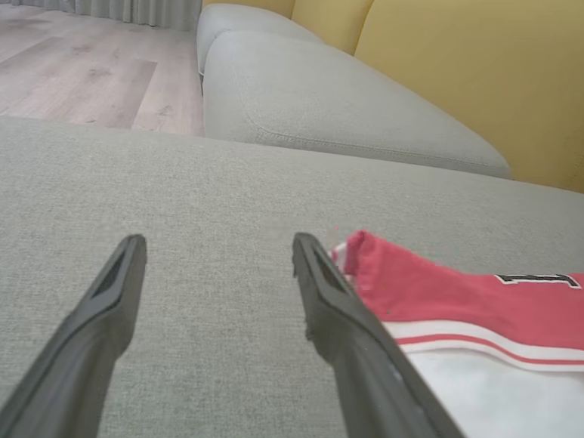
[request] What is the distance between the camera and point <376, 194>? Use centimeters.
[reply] 39.3
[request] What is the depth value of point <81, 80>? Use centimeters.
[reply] 156.7
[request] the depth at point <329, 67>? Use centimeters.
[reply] 103.7
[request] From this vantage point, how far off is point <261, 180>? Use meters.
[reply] 0.360
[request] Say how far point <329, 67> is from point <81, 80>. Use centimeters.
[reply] 122.3
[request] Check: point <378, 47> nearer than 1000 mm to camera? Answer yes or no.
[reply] no
